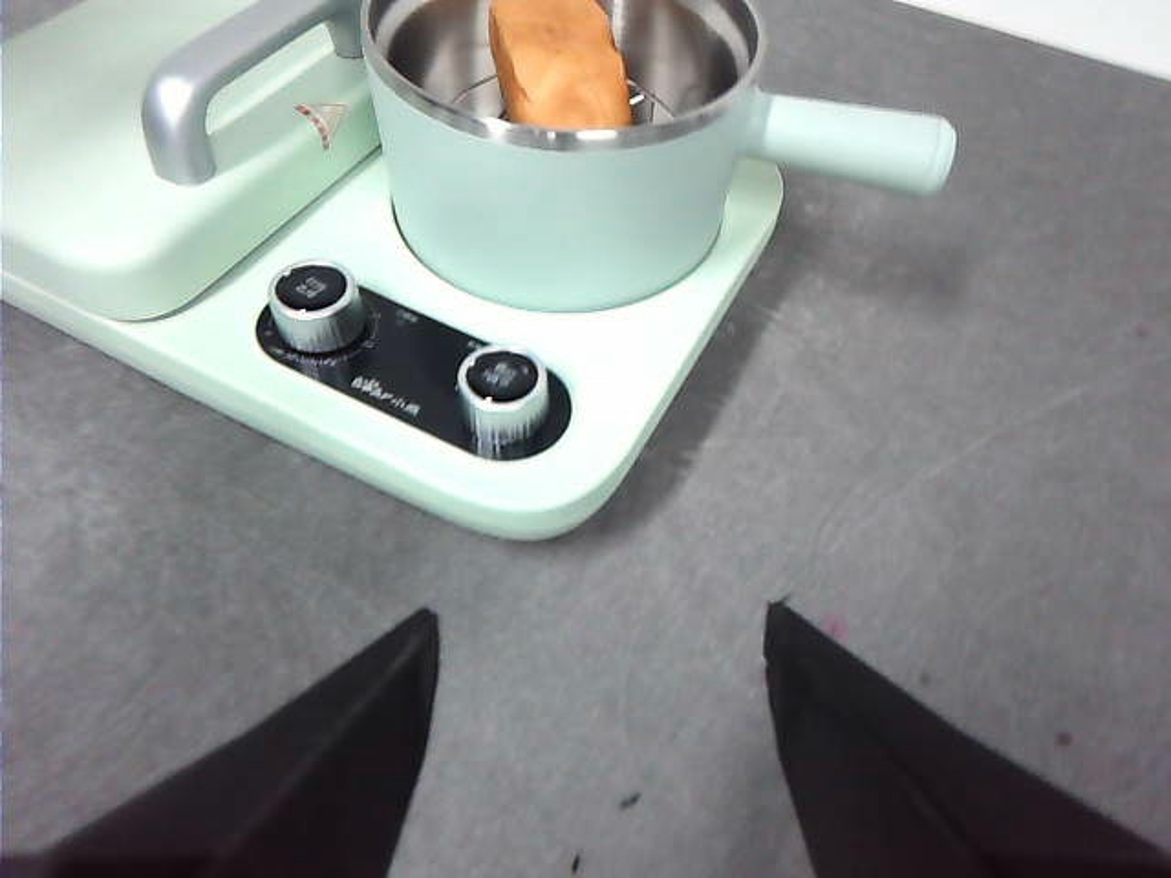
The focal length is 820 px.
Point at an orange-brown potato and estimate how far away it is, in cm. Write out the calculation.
Position in the image: (558, 61)
Edge pixels: (496, 67), (624, 61)
Size in pixels = sqrt((624 - 496)^2 + (67 - 61)^2) = 128 px
Actual size: about 5.1 cm
Depth = focal length * actual size / size in pixels = 820 * 5.1 / 128 = 32.7 cm
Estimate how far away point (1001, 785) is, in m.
0.075
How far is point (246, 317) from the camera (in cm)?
33.5
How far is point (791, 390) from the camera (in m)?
0.405
